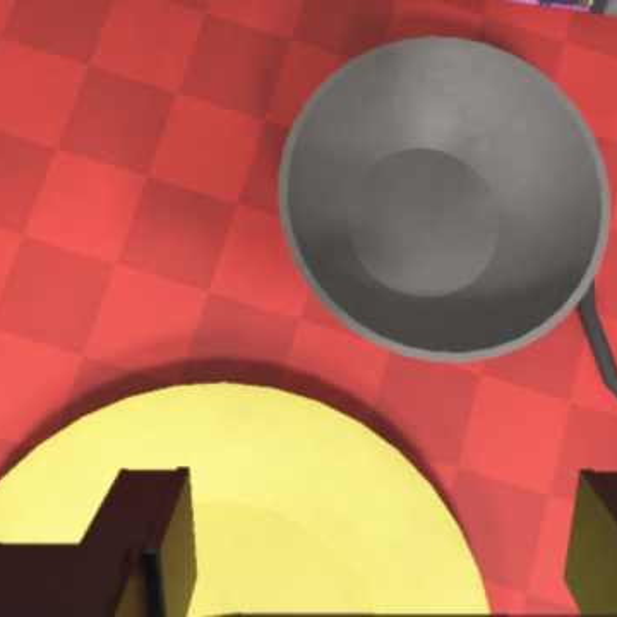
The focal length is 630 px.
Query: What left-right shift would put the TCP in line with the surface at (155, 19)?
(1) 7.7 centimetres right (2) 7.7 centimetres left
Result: (2) 7.7 centimetres left
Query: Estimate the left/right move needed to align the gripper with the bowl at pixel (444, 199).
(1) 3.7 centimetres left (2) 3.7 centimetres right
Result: (2) 3.7 centimetres right
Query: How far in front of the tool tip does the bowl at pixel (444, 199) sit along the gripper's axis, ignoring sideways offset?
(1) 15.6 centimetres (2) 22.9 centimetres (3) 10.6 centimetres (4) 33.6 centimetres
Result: (1) 15.6 centimetres
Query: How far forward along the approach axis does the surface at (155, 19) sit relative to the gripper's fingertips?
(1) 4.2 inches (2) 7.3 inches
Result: (2) 7.3 inches
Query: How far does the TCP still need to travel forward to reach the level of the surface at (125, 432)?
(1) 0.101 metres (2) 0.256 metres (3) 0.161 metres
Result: (1) 0.101 metres
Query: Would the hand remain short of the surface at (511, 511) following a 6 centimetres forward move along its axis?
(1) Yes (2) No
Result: (1) Yes
